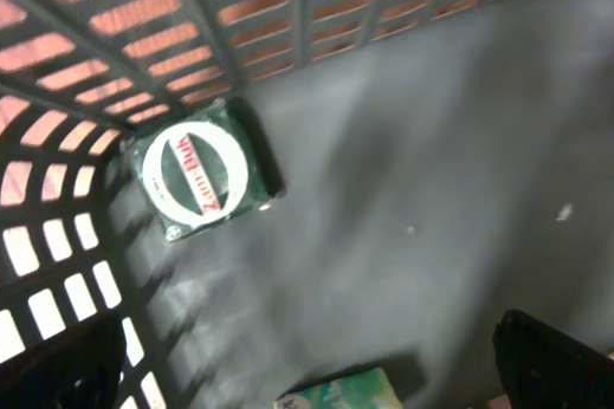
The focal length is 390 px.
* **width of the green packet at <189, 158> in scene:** 6.2cm.
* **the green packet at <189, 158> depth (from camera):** 20.7cm.
